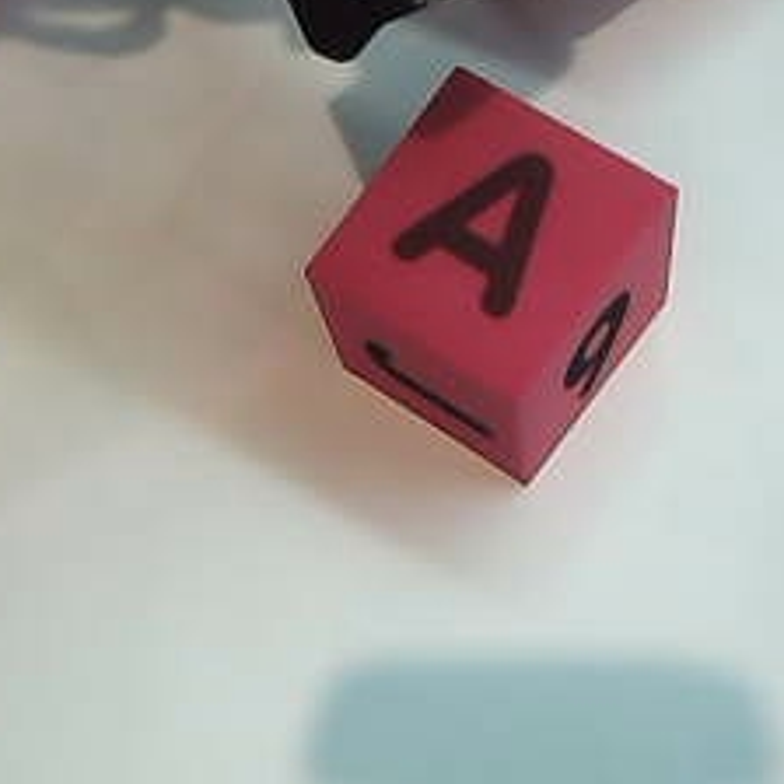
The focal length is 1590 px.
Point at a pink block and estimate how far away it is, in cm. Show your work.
Position in the image: (491, 278)
Edges: (401, 400), (592, 141)
Size in pixels = sqrt((592 - 401)**2 + (400 - 141)**2) = 322 px
True size ~ 6.4 cm
Depth = focal length * true size / size in pixels = 1590 * 6.4 / 322 = 31.6 cm
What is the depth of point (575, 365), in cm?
31.0
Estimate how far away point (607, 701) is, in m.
0.323
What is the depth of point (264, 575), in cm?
34.4
